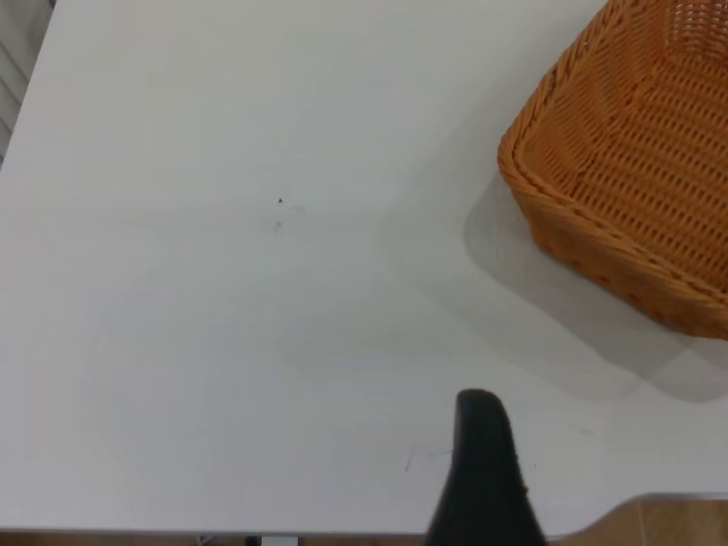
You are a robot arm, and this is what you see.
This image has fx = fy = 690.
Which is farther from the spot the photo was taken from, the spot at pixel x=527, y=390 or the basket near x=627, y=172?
basket near x=627, y=172

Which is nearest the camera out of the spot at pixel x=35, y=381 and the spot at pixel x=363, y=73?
spot at pixel x=35, y=381

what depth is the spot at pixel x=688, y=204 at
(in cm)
50.1

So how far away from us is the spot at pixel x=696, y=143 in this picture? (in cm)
52.4

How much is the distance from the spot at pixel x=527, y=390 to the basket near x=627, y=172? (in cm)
18.9

